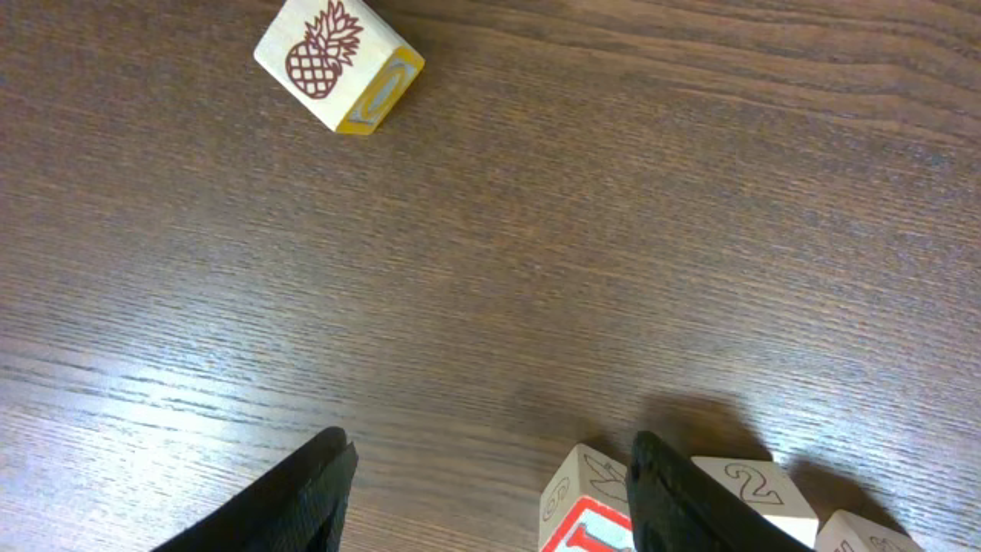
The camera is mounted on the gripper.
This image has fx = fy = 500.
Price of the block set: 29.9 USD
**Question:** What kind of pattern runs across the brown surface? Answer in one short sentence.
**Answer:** It has a streaky wood grain pattern.

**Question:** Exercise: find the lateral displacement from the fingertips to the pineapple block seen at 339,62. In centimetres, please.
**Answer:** Estimate: 3.9 cm to the left.

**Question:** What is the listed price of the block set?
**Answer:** 29.9 USD

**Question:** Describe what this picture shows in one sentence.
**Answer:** Two black gripper fingers reach over a dark brown wooden surface with a few small printed blocks at the bottom right and another one at the top left.

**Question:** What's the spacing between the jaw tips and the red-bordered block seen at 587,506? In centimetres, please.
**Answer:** Looks like 7.7 cm.

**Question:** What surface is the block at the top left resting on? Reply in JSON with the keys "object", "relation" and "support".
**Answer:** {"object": "block", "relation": "on", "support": "wooden surface"}

